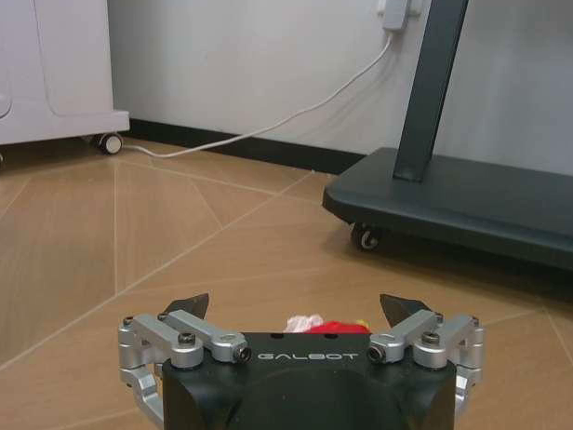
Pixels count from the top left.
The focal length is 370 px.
Of the spot at <283, 30> and the spot at <48, 32>, the more remote from the camera is the spot at <283, 30>.
Of the spot at <339, 231> and the spot at <215, 189>, the more remote from the camera is the spot at <215, 189>.
Of the spot at <257, 236> and the spot at <132, 165>, the more remote from the camera is the spot at <132, 165>.
In this image, the depth of the spot at <6, 98> is roughly 59.5 cm.
From the spot at <257, 236> to the spot at <132, 165> it is 43.8 cm.
